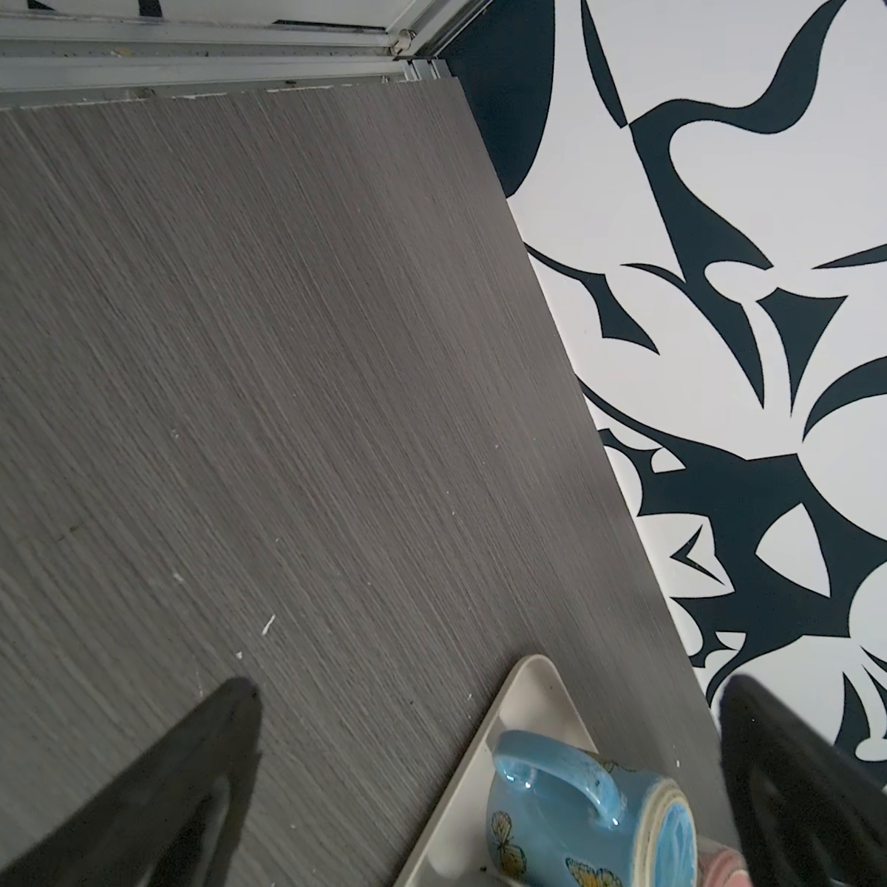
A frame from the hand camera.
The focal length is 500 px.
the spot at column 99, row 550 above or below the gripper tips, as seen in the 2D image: above
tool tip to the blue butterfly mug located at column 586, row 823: 10.6in
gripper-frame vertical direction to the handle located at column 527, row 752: down
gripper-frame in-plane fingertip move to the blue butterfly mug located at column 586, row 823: right: 2.5in, down: 9.5in
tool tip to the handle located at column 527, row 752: 10.2in
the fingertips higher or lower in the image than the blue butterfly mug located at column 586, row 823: higher
